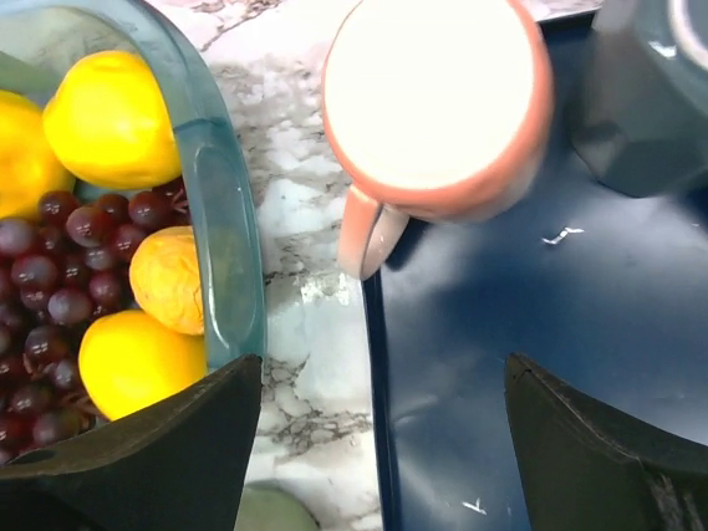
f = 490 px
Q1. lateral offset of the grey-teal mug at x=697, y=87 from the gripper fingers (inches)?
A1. 3.3 inches right

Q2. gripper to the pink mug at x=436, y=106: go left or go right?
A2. right

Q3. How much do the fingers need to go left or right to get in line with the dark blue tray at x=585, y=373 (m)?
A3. 0.100 metres right

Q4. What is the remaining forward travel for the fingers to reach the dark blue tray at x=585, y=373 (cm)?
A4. about 5.0 centimetres

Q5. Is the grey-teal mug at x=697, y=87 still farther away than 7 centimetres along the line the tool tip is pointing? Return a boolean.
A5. false

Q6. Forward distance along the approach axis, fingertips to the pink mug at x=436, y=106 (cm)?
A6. about 7.5 centimetres

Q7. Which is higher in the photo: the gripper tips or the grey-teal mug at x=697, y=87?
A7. the grey-teal mug at x=697, y=87

